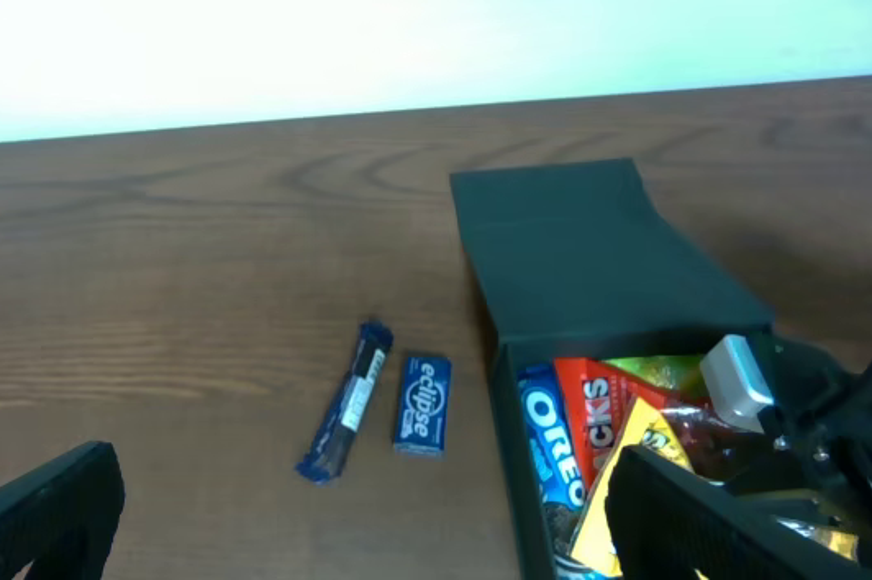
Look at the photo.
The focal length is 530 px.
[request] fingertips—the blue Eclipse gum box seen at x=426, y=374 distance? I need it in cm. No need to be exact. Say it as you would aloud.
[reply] thirty-six centimetres
